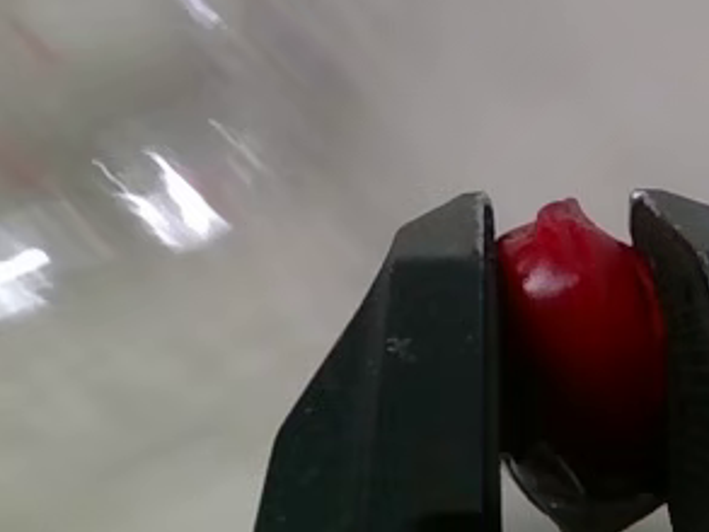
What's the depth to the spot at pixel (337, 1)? It's 26.1 cm away.
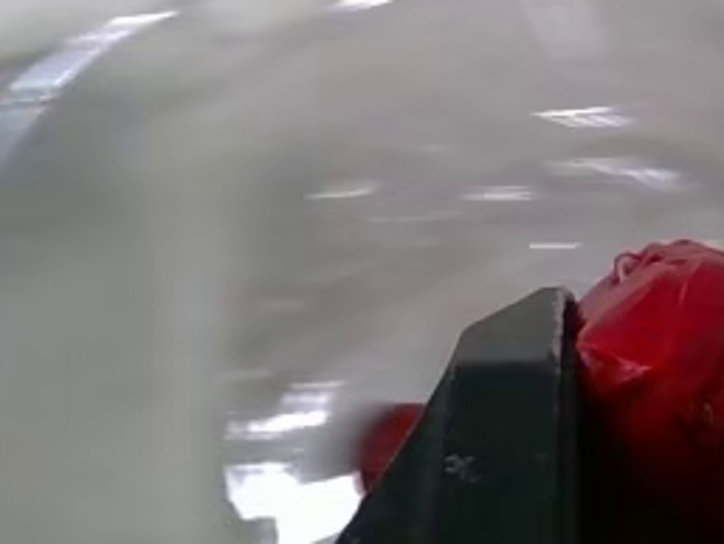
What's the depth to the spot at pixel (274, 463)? It's 25.9 cm away.
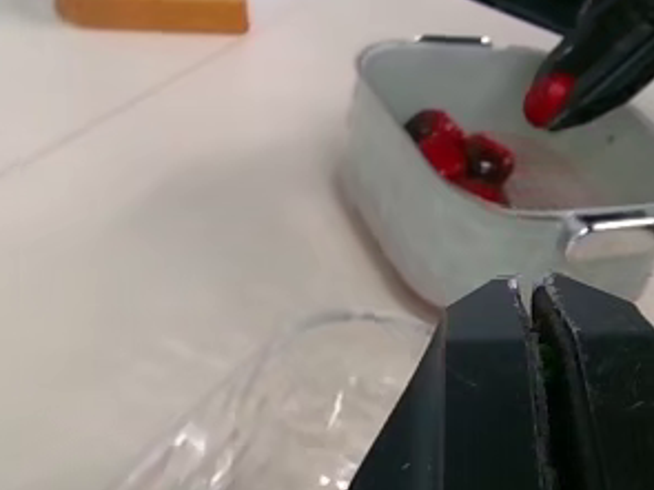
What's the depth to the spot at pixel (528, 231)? It's 34.3 cm away.
